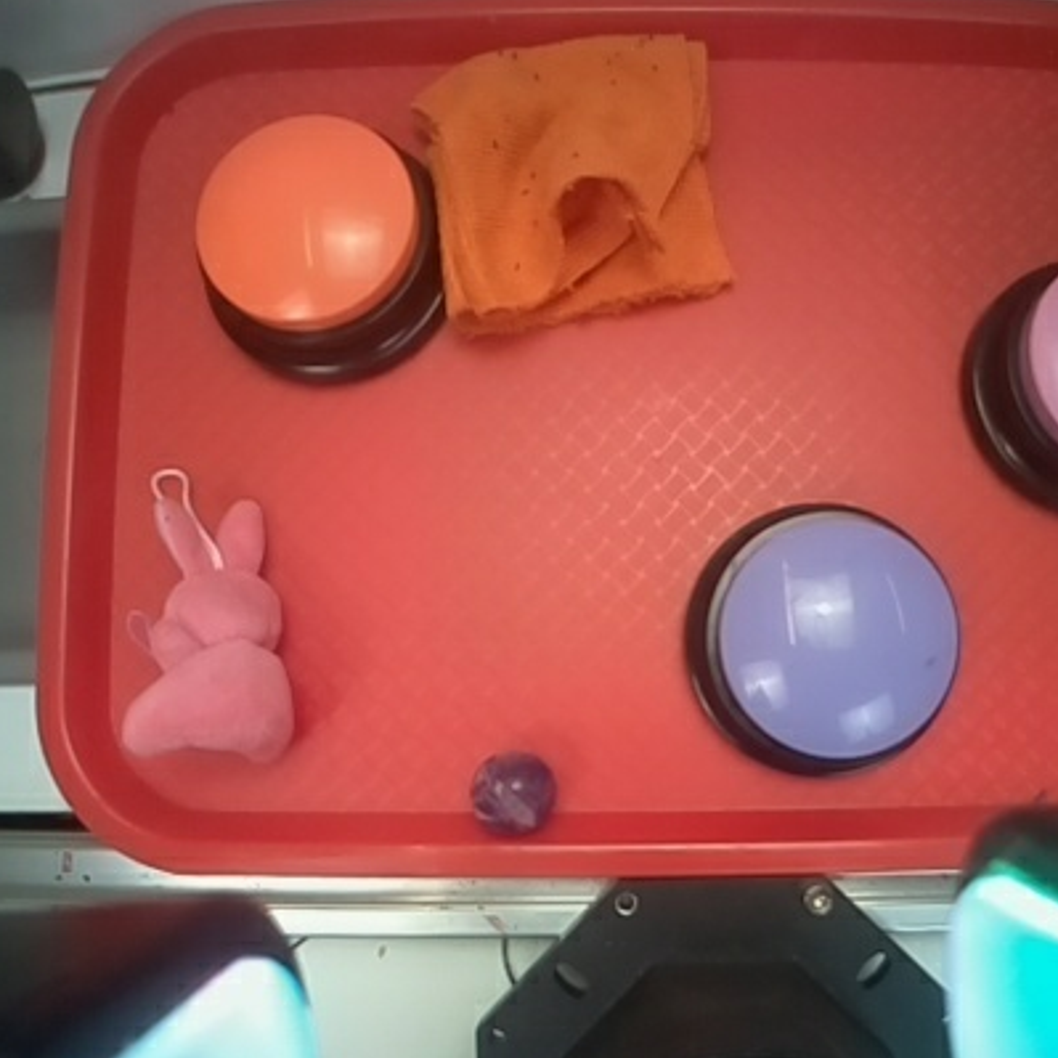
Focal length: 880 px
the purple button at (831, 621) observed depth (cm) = 26
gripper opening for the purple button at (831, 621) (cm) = 8
